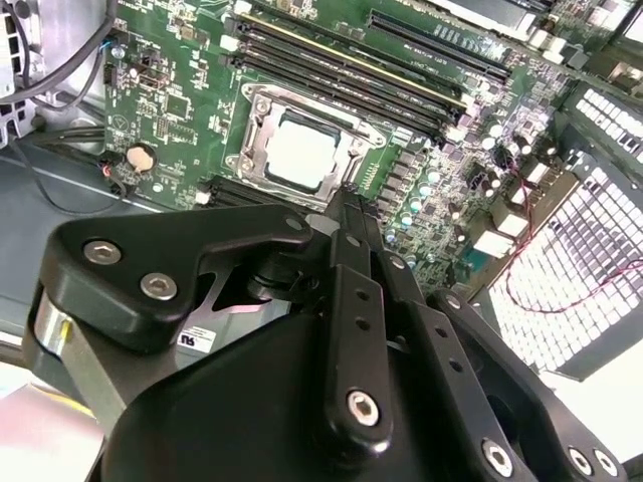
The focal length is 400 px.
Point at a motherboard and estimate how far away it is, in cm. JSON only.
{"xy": [420, 102], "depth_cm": 25.3}
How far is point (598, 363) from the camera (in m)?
0.174
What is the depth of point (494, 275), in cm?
29.2
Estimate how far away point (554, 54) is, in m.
0.169
